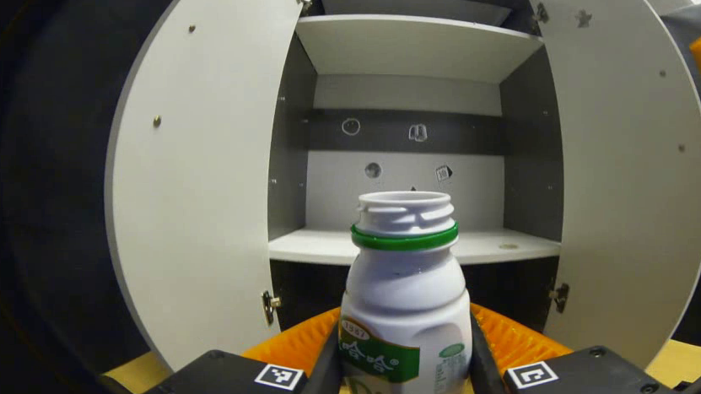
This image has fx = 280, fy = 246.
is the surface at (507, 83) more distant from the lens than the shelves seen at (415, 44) yes
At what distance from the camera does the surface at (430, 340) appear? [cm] ~8.1 cm
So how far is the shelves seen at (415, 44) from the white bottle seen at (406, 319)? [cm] ~58.1 cm
